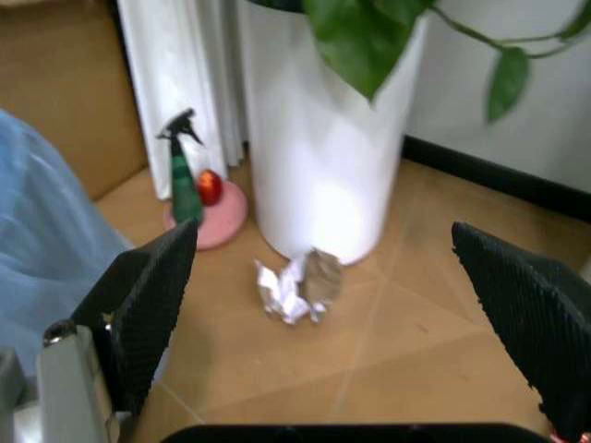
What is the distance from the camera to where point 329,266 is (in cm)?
62.6

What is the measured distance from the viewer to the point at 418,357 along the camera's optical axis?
1.879 feet

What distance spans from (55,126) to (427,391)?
0.95m

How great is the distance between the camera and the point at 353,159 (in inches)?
22.19

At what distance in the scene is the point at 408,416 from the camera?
1.668ft

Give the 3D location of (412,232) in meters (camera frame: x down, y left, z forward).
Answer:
(0.016, -0.316, 0.785)

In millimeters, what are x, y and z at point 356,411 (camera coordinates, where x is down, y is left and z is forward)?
(245, -112, 518)

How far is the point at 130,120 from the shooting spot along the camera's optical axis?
0.88 metres

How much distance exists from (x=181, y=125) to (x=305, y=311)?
42.0 cm

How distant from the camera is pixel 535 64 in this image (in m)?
0.74

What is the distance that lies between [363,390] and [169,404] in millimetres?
348

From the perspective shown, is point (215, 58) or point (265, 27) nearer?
point (265, 27)

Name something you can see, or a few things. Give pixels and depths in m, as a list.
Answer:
- pink dish (220,220): 0.814 m
- green spray bottle (183,174): 0.726 m
- paper (295,285): 0.636 m

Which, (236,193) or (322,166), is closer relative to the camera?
(322,166)

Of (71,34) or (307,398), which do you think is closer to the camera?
(307,398)

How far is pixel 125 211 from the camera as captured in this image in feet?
2.77

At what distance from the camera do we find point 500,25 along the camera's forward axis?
2.434 feet

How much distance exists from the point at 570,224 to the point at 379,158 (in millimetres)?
620
